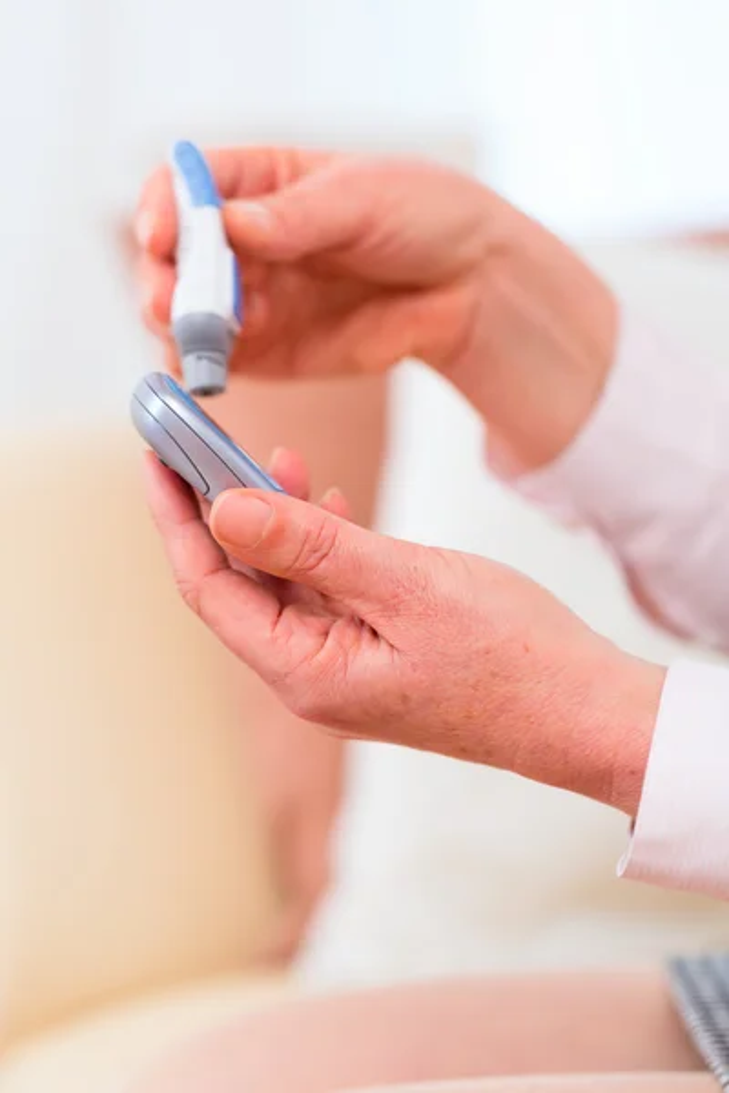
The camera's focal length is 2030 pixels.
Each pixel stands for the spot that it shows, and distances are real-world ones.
Going straight from the point at (184, 922) to the point at (657, 711) covers 36.7 centimeters.
The actual distance between the point at (536, 434) and the lancing device at (203, 277) is close to 17.1 centimeters.
Of the point at (184, 922) and the lancing device at (203, 277), the camera is farther from the point at (184, 922).
From the viewpoint of this photo, the point at (13, 514) is 92.7 centimeters away.
